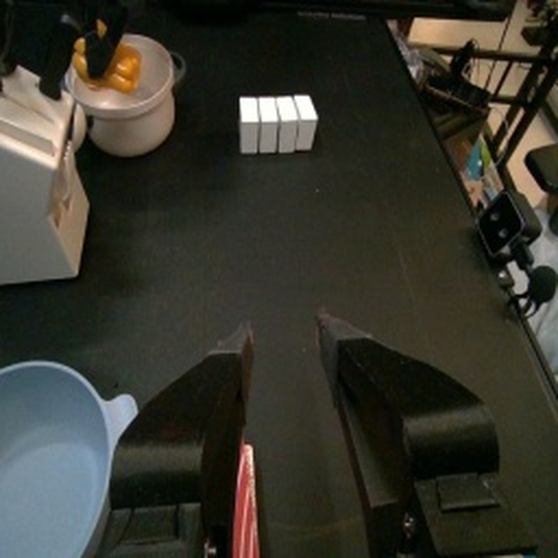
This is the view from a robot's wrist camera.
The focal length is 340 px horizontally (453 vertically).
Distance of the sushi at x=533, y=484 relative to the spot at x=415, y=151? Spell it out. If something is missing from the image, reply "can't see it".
can't see it
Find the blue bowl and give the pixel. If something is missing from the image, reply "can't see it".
x=44, y=447
